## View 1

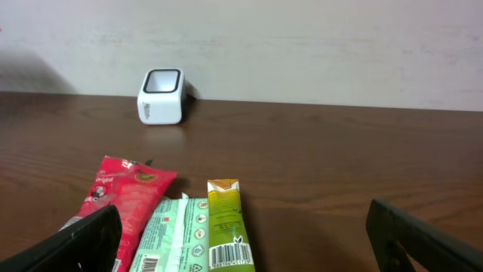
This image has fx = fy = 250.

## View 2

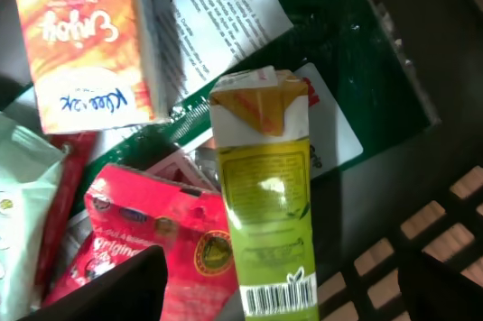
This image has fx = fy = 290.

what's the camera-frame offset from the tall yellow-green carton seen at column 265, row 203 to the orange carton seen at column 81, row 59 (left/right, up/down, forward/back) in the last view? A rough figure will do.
left: 0.08m; up: 0.06m; forward: 0.00m
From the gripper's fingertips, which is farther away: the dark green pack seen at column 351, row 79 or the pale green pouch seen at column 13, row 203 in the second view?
the pale green pouch
